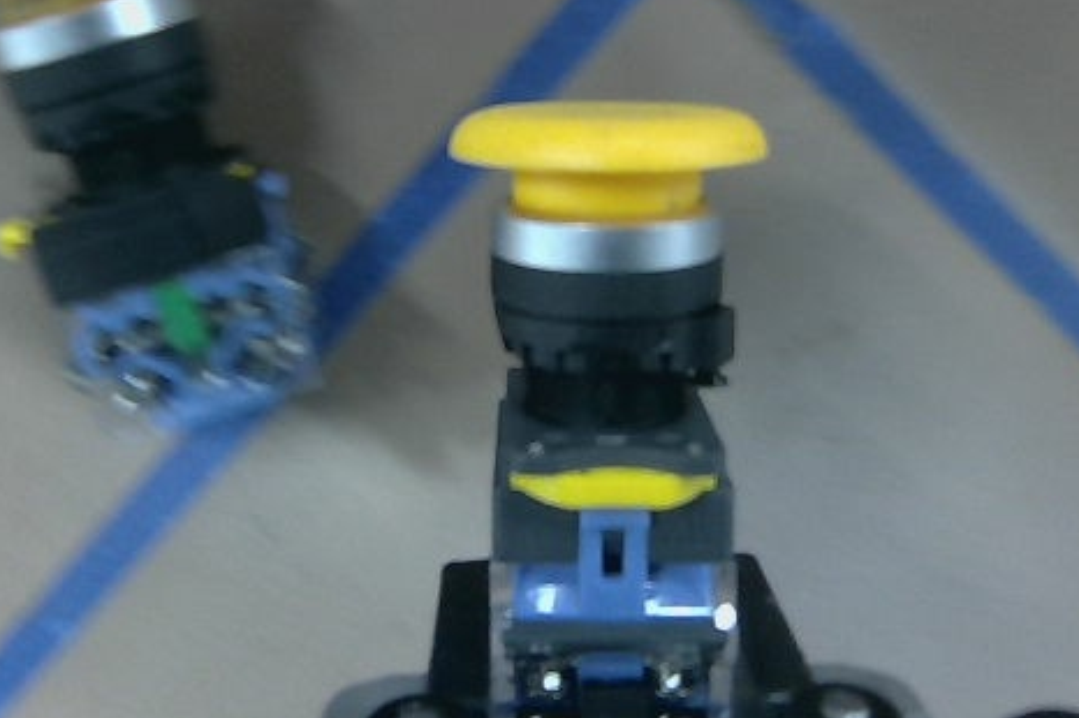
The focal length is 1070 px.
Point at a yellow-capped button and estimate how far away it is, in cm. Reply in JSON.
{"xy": [586, 160], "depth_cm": 12.6}
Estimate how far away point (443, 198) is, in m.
0.208
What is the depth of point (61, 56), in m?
0.167
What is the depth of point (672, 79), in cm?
20.8
